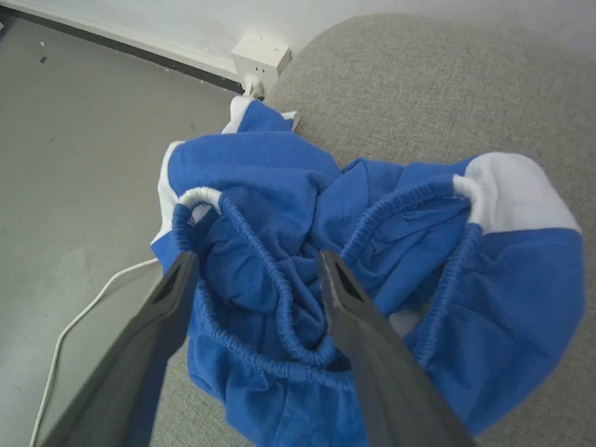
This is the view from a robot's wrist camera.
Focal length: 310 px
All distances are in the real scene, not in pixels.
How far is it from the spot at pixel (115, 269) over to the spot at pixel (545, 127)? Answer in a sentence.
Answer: The actual distance between the spot at pixel (115, 269) and the spot at pixel (545, 127) is close to 26.8 inches.
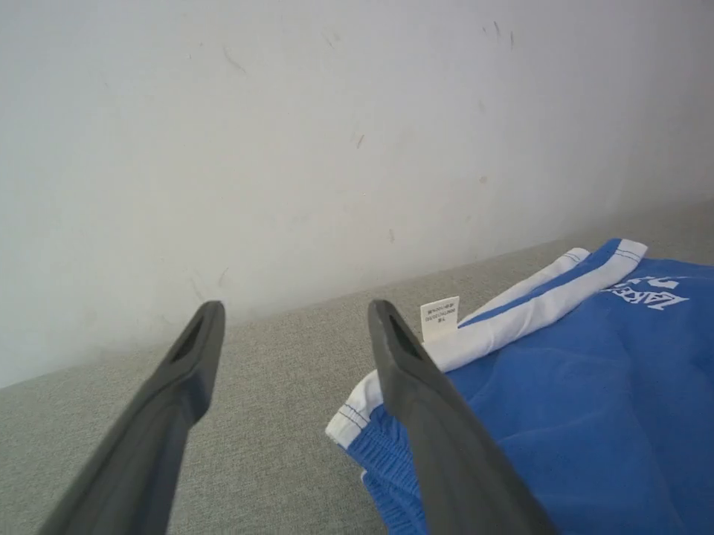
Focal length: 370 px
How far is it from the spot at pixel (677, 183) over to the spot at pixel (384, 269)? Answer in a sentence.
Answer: The actual distance between the spot at pixel (677, 183) and the spot at pixel (384, 269) is close to 18.0 inches.
